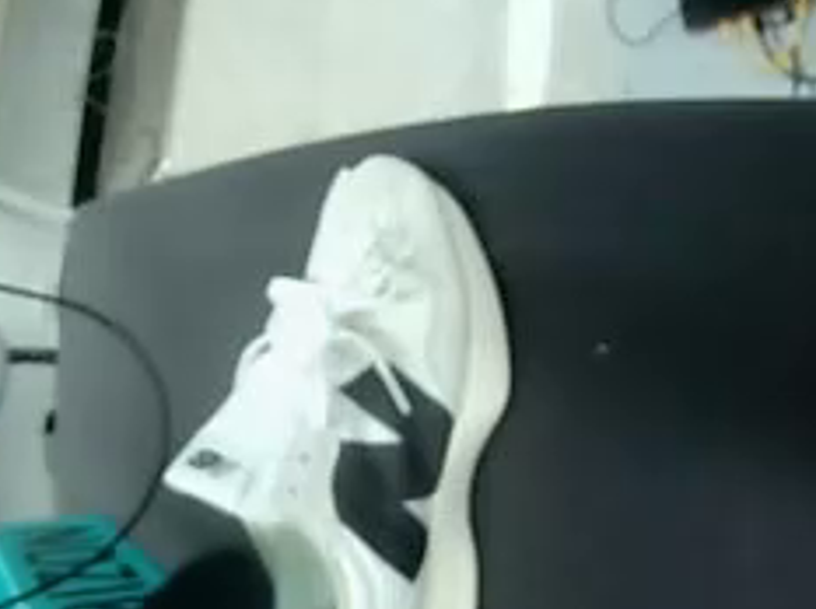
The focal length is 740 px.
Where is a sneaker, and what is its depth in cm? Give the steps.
Position in the image: (362, 421)
Endpoints: (208, 418), (482, 453)
Apparent size = √((482 - 208)² + (453 - 418)²) = 276 px
Physical size ≈ 13.6 cm
Distance from the camera = focal length · physical size / apparent size = 740 · 13.6 / 276 = 36.5 cm
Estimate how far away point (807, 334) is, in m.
0.240
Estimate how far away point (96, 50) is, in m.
3.069
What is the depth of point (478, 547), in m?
0.380
